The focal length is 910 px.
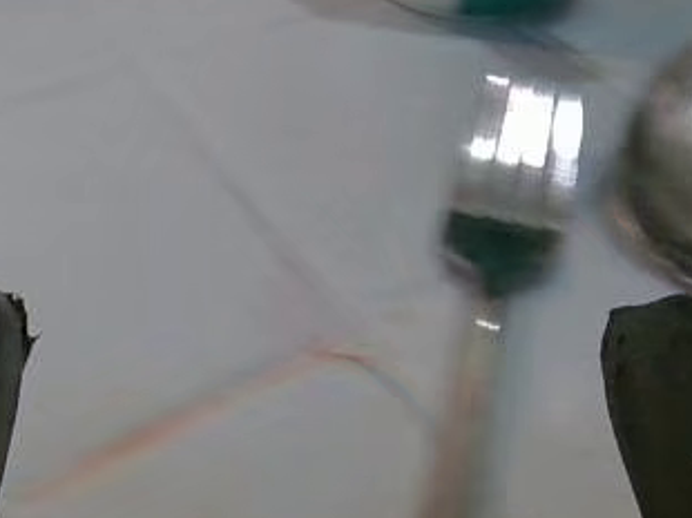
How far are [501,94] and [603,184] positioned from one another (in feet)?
0.129

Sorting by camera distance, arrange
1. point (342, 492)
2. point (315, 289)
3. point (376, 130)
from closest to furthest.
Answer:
point (342, 492) → point (315, 289) → point (376, 130)

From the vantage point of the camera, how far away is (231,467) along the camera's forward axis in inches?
5.10

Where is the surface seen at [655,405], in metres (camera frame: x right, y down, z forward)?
(0.031, 0.015, 0.096)

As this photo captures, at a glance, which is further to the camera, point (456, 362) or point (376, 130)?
point (376, 130)

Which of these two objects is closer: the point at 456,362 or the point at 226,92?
the point at 456,362

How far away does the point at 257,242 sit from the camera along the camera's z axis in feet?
0.559

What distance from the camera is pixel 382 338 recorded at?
0.152 metres

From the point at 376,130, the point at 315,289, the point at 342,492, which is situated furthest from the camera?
the point at 376,130

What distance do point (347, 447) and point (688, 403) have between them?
0.183ft

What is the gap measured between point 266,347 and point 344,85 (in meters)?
0.089

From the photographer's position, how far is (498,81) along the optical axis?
22.3 cm

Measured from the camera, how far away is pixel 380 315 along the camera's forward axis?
15.7 centimetres

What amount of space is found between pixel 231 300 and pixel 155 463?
0.037 m

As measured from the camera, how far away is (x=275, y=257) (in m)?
0.167

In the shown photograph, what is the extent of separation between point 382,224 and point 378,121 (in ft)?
0.123

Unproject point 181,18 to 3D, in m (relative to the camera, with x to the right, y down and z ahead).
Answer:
(-0.044, -0.065, 0.242)

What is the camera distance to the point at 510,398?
0.472 feet

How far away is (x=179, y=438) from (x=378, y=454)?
0.096 ft

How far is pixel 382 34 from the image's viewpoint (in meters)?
0.241

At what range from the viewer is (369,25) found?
0.805 ft

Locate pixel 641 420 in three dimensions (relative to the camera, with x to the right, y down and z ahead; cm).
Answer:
(3.0, 1.7, 9.8)

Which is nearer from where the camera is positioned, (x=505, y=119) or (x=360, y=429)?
(x=360, y=429)
